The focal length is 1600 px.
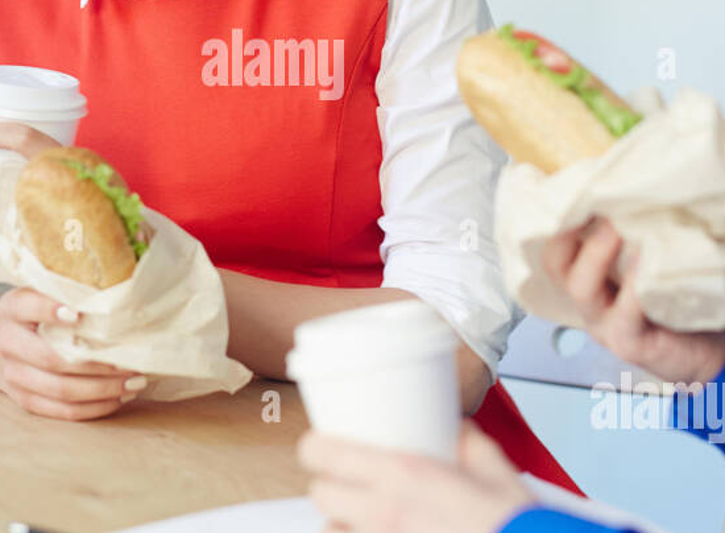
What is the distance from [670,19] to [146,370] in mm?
2104

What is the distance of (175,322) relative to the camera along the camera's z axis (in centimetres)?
123

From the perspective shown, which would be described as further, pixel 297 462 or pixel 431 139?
pixel 431 139

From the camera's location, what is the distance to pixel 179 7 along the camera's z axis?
164cm

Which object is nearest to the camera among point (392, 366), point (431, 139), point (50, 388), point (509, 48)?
point (392, 366)

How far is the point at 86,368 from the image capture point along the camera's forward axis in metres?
1.24

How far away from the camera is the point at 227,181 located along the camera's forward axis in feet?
5.36

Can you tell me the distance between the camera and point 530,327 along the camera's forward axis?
66.7 inches

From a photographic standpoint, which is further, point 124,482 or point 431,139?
point 431,139

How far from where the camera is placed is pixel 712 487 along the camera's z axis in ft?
9.89

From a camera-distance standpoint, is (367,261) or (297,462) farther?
(367,261)

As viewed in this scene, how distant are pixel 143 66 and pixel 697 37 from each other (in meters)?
1.63

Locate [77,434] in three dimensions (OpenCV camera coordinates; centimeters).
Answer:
(-22, 13, 123)

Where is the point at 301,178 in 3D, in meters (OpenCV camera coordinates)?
(-0.06, -0.09, 1.65)

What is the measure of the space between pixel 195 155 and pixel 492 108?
64 centimetres

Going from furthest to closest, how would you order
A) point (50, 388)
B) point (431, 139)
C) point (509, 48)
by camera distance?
point (431, 139), point (50, 388), point (509, 48)

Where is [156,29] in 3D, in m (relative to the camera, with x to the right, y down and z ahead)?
(-0.21, -0.24, 1.64)

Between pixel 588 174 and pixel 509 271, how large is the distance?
0.29 feet

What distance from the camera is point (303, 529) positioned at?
40.6 inches

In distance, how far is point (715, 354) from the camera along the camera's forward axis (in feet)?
3.52

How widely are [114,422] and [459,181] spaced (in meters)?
0.45

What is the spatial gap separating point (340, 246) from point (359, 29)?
0.23 meters

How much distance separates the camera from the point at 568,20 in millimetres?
3415
